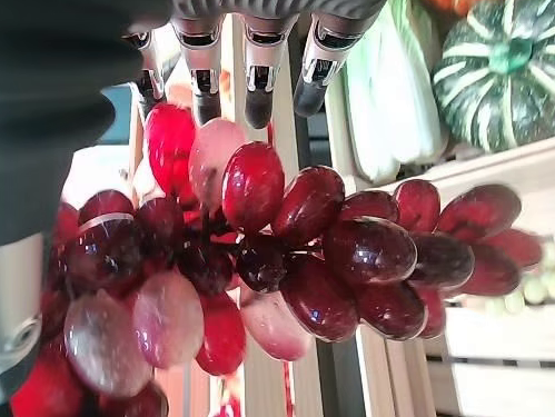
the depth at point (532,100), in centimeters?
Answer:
roughly 42.5 centimeters
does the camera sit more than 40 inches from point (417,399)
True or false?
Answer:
false
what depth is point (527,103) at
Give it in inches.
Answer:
roughly 16.8 inches
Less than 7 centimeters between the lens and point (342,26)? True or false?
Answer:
false
